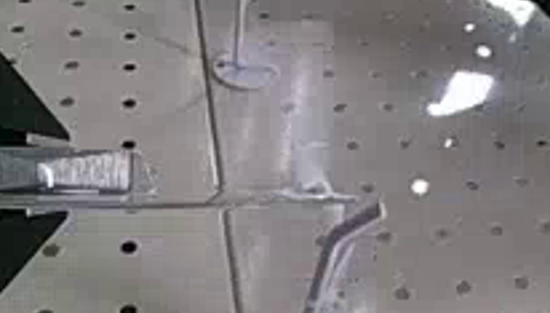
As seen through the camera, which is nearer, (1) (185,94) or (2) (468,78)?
(1) (185,94)

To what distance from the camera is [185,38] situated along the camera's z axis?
338 millimetres

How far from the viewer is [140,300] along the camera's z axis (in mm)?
217

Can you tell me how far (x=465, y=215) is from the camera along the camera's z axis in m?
0.275

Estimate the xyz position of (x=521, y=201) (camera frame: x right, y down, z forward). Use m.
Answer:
(0.126, 0.023, 0.287)

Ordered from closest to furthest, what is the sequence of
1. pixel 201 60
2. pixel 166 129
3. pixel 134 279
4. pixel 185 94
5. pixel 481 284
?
1. pixel 134 279
2. pixel 481 284
3. pixel 166 129
4. pixel 185 94
5. pixel 201 60

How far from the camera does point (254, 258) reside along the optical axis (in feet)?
0.783

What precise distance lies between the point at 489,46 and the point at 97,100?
26.0cm

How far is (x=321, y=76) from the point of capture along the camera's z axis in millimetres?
334

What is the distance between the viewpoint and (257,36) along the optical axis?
35.3cm

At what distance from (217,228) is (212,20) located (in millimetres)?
160

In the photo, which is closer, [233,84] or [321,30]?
[233,84]

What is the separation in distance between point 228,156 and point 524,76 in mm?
214

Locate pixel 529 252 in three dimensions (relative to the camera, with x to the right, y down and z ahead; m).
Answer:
(0.120, 0.045, 0.264)

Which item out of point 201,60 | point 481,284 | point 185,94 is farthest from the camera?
point 201,60

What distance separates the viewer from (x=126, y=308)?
0.703ft

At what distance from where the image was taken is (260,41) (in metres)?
0.349

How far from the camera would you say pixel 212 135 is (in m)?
0.286

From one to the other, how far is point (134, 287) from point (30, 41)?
0.533ft

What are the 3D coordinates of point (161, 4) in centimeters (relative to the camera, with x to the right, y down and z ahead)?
(-6.9, -9.3, 36.0)

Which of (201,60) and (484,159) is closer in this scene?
(484,159)

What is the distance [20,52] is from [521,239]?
0.880ft

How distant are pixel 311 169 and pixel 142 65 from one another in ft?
0.358
